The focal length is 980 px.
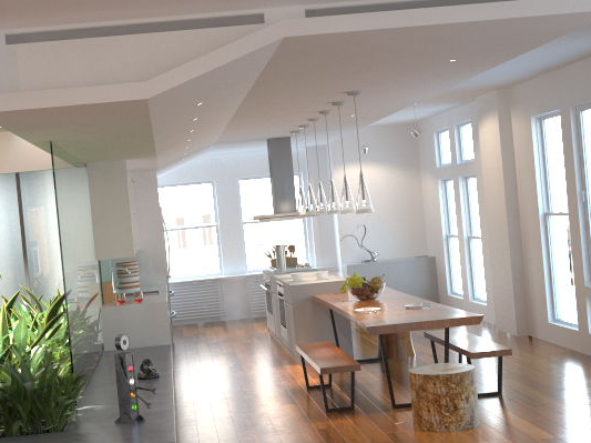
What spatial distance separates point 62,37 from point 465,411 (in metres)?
3.74

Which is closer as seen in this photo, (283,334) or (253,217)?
(283,334)

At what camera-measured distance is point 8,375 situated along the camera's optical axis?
6.36 meters

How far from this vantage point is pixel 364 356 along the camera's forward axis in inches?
410

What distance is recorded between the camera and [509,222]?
11.0 m

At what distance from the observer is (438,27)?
5332mm

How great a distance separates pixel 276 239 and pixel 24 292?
557cm

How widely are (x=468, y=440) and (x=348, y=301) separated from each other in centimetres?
290

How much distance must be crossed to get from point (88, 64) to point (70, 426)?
2.42 metres

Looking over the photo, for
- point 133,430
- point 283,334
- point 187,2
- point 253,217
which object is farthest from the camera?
point 253,217

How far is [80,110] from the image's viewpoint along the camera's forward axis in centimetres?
525

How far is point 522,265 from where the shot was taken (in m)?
11.0

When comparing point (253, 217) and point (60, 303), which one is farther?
point (253, 217)

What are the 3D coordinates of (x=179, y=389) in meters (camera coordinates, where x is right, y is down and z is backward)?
(-1.12, 1.61, -9.37)

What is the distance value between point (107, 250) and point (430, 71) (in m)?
4.06

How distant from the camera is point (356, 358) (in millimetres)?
10391

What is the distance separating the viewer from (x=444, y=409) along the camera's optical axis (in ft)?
22.5

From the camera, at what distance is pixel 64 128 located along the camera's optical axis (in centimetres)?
610

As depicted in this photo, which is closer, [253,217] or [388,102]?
[388,102]

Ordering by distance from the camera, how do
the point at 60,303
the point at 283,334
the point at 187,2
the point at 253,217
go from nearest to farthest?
the point at 187,2 → the point at 60,303 → the point at 283,334 → the point at 253,217

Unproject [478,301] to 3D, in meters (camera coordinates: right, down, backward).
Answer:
(2.33, 1.02, -12.82)

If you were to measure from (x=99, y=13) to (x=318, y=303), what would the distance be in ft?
19.0

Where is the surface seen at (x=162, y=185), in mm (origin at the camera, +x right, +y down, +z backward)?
(-2046, -546, -15007)
